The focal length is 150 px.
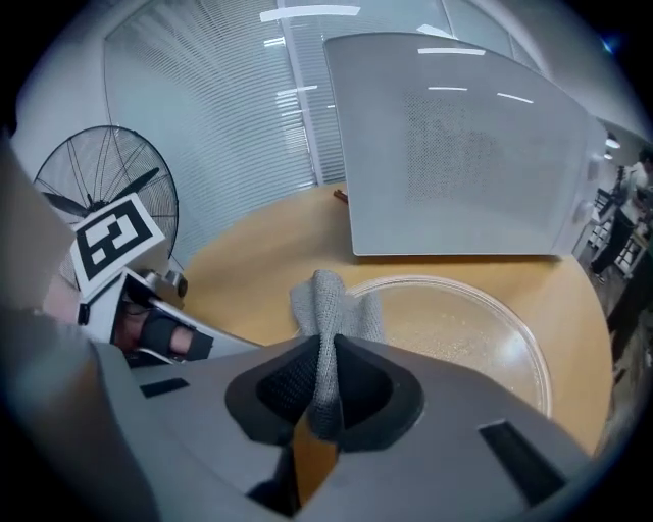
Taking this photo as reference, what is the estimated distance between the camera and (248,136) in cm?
57.6

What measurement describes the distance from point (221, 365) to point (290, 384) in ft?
0.114

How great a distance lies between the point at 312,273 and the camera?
225 mm

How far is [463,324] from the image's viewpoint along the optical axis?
0.371 feet

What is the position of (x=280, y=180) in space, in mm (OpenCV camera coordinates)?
(-243, -417, 726)

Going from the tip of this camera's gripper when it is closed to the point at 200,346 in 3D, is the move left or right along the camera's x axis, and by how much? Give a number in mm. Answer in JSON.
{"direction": "left", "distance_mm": 67}

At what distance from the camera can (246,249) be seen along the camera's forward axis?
0.340m

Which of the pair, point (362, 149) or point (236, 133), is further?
point (236, 133)

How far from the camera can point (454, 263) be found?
179mm

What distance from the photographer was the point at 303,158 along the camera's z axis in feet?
2.249

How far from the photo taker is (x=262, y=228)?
0.416 m

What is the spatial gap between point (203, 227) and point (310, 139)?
0.779m

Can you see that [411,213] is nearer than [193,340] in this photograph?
No

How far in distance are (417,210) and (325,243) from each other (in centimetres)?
16.9

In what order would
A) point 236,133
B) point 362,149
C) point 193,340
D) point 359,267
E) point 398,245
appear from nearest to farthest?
point 193,340 → point 362,149 → point 398,245 → point 359,267 → point 236,133

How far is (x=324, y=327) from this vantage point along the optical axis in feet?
0.327

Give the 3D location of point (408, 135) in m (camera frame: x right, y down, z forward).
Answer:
(0.073, -0.113, 0.106)

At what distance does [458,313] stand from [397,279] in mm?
75

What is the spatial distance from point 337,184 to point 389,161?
62.1cm

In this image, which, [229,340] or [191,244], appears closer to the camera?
[229,340]

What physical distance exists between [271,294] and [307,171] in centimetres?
72.4

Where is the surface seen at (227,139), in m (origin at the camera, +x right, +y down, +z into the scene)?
(-0.490, -0.600, 0.557)

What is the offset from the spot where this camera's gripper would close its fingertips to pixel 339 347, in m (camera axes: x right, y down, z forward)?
(0.014, 0.000, -0.018)

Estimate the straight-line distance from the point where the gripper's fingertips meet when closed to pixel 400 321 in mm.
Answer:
84

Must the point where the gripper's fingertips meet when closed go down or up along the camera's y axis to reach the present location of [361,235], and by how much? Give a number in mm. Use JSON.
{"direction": "up", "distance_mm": 85}

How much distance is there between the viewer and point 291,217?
436 millimetres

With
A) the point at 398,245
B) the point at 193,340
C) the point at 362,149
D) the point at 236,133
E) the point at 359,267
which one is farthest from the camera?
the point at 236,133
